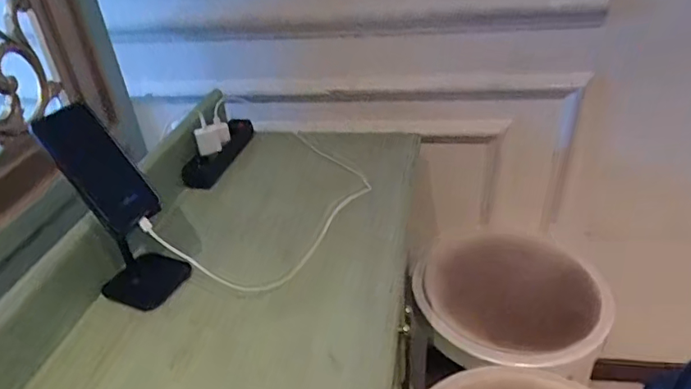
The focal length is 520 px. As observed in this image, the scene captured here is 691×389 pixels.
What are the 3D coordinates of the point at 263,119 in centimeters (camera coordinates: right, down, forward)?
(-18.7, -17.1, 118.2)

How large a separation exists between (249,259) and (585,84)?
0.802 meters

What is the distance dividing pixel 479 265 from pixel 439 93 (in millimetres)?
367

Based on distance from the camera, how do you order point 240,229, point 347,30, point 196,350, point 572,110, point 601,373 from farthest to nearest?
point 601,373 → point 572,110 → point 347,30 → point 240,229 → point 196,350

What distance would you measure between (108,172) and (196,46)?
1.911 feet

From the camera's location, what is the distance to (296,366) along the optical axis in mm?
599

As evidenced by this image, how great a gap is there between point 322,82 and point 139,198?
21.91 inches

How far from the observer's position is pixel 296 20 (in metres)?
1.145

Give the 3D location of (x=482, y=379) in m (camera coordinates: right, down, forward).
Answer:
(0.224, 0.302, 0.849)

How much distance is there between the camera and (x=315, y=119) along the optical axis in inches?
46.09

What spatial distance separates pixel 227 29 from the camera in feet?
3.543

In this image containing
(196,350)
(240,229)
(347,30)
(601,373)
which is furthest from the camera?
(601,373)

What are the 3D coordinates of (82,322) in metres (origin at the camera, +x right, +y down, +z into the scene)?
(-0.347, 0.168, 0.686)

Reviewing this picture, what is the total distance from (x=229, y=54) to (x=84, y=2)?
0.947 ft

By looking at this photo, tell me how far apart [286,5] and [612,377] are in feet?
4.283

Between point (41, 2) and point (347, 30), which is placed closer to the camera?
point (41, 2)

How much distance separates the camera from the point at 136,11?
111.3 centimetres

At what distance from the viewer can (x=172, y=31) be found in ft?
3.711

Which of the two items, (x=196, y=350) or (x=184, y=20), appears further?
(x=184, y=20)

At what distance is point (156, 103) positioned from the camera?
46.22 inches

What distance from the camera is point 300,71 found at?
3.668 ft

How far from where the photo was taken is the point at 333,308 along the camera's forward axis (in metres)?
0.656

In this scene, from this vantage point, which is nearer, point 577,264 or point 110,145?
point 110,145
